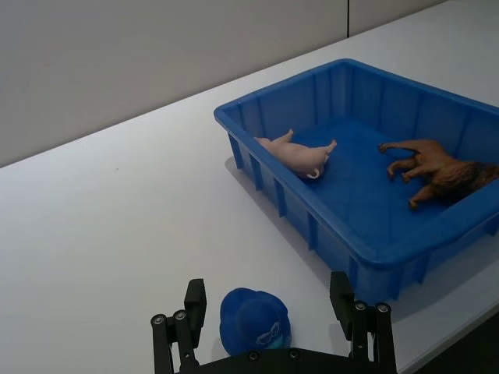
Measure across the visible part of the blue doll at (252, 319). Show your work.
True size ≈ 4.2 cm
Edges: (220, 324), (287, 314)
Size in pixels = sqrt((287 - 220)^2 + (324 - 314)^2) = 68 px
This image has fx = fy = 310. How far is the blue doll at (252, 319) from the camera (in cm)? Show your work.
Depth = focal length * true size / size in pixels = 310 * 4.2 / 68 = 19.1 cm
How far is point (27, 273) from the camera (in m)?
0.29
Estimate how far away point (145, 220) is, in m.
0.33
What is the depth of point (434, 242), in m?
0.16
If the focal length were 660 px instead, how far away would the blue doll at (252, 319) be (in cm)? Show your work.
Depth = focal length * true size / size in pixels = 660 * 4.2 / 68 = 40.8 cm
